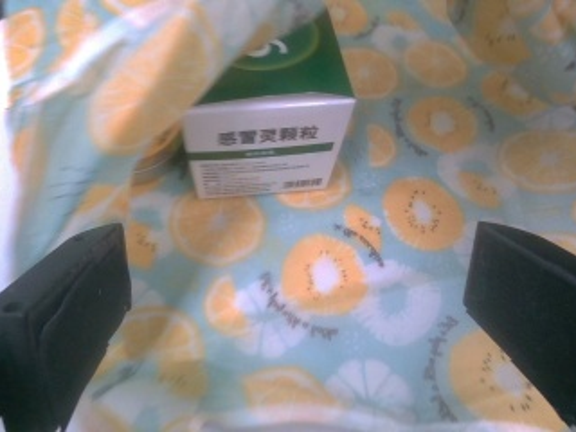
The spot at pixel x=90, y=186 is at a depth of 113 millimeters.
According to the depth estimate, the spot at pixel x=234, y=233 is 217 millimeters from the camera.
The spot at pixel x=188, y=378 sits 182 millimeters from the camera.
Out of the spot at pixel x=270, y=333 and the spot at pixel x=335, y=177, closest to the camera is the spot at pixel x=270, y=333.
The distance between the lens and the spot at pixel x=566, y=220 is 242 millimeters.
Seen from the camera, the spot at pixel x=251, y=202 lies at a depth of 226 millimeters.
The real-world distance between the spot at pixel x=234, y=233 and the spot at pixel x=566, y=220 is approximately 196 millimeters.
